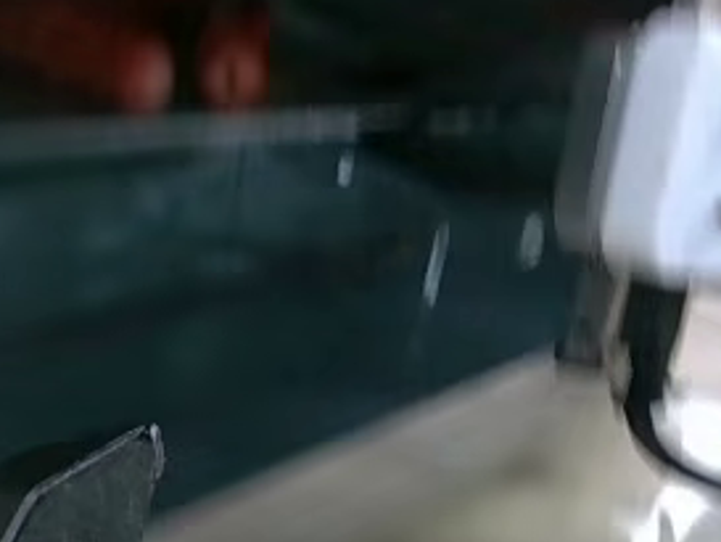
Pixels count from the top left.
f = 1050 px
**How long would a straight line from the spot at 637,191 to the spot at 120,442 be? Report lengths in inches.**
roughly 5.3 in

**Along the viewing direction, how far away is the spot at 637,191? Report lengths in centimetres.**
roughly 20.1 cm

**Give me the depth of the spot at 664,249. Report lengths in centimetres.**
roughly 20.1 cm

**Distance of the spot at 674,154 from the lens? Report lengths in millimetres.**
roughly 197 mm

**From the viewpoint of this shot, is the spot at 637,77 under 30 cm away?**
yes

